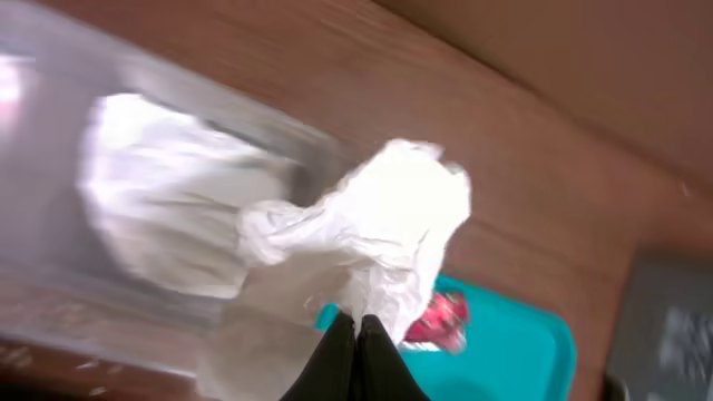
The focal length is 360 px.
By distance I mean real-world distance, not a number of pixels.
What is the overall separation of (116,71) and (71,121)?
57 millimetres

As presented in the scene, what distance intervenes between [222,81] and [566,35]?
0.311 metres

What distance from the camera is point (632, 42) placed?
0.288m

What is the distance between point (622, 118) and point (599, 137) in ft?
0.171

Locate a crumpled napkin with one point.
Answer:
(383, 227)

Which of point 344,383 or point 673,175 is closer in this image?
point 344,383

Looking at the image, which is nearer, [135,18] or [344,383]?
[344,383]

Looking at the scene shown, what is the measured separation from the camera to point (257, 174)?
32.7cm

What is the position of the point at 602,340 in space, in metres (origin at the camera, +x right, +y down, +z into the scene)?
(0.302, 0.171, 0.443)

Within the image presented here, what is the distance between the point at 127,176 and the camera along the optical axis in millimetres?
293

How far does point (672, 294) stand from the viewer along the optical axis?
0.401m

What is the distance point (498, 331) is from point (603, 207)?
0.203 meters

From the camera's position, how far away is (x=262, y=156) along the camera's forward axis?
33.2cm

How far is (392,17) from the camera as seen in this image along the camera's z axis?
378 mm

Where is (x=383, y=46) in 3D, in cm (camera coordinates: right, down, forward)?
(2.7, -16.2, 37.7)

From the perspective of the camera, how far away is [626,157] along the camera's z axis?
1.480 feet

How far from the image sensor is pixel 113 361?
316mm
